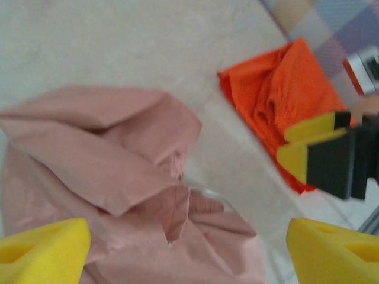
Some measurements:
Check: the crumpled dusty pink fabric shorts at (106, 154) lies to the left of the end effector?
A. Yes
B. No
A
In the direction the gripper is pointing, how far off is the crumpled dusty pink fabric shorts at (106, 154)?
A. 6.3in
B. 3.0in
A
